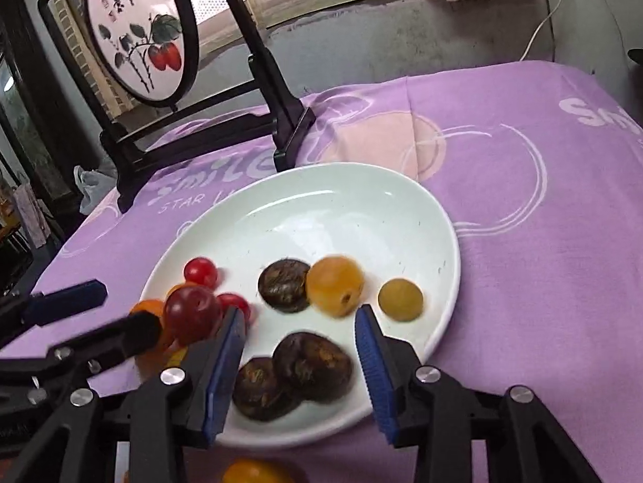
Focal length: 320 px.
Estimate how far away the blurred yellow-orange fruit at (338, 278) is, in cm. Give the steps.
Real size ≈ 4.0 cm
Endpoints: (319, 310), (351, 258)
Size in the image = sqrt((351 - 319)^2 + (310 - 258)^2) = 61 px
Distance = focal length * real size / size in the image = 320 * 4.0 / 61 = 21.0 cm
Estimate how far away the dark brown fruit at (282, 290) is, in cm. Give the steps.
Real size ≈ 4.1 cm
Endpoints: (282, 312), (284, 258)
Size in the image = sqrt((284 - 282)^2 + (312 - 258)^2) = 54 px
Distance = focal length * real size / size in the image = 320 * 4.1 / 54 = 24.3 cm
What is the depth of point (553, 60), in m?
0.642
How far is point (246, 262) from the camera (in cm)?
29.1
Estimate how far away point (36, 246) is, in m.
1.561
